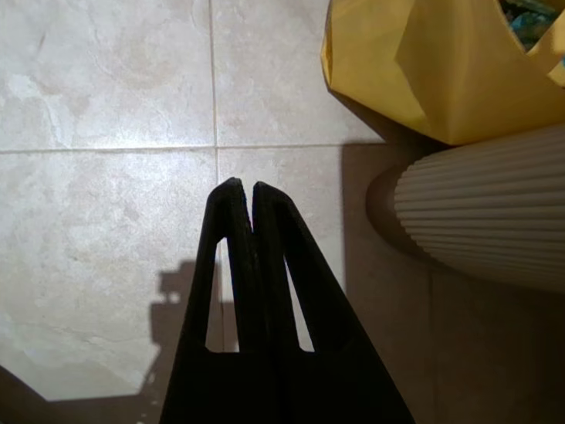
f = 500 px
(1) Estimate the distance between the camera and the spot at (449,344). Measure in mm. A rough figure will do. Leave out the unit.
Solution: 771
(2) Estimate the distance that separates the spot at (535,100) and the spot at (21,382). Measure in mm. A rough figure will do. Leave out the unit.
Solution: 666
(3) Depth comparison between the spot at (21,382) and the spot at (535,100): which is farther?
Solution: spot at (21,382)
